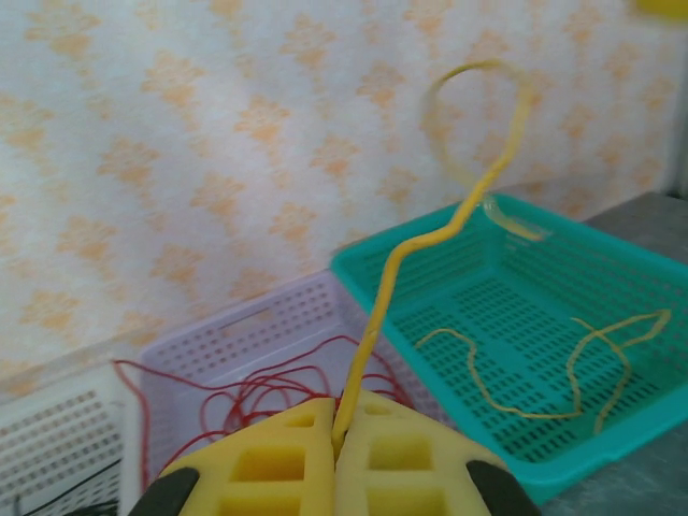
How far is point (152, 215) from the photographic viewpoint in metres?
0.457

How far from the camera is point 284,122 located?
1.518ft

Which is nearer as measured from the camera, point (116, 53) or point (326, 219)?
point (116, 53)

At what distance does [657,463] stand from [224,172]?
1.574ft

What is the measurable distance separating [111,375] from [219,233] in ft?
0.614

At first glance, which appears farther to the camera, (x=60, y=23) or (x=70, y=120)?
(x=70, y=120)

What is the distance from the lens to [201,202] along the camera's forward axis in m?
0.469

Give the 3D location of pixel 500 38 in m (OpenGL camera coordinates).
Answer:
(0.195, 0.266, -0.506)

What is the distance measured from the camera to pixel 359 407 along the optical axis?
82mm

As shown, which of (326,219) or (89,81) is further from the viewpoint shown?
(326,219)

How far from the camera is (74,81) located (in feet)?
1.262

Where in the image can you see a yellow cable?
[384,291]

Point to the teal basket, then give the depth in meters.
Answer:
(602, 270), 0.439 meters

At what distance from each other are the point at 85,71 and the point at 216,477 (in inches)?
17.30

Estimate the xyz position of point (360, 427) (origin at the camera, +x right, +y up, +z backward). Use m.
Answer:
(0.004, -0.030, -0.074)

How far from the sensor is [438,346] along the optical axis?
1.637 feet

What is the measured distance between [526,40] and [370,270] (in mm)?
344

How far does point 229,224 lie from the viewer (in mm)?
489

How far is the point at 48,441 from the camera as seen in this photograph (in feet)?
1.406
